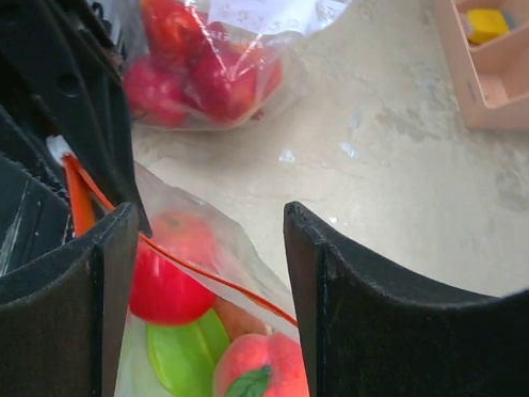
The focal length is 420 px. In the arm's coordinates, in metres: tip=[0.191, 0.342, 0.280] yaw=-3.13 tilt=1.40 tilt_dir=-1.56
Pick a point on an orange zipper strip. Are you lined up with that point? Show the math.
Orange zipper strip: at (82, 206)
Going straight down, the gripper lands at: (213, 306)
Offset right in the image ≈ -0.052 m
Offset up in the image ≈ 0.009 m
Image right, in the arm's axes = (cos(yaw), sin(yaw)) = (cos(-3.13), sin(-3.13)) = (-1.000, -0.012)
Image up, in the arm's axes = (-sin(yaw), cos(yaw)) = (0.012, -1.000)
Move = offset right × image right + offset up × image up = -0.052 × (-1.000, -0.012) + 0.009 × (0.012, -1.000) = (0.052, -0.008) m
Goal = tip + move = (0.191, 0.342) + (0.052, -0.008) = (0.243, 0.334) m
Distance to move = √(0.052² + (-0.008)²) = 0.053 m
Lined up (within 0.02 m)? 0.053 ≥ 0.02, so no
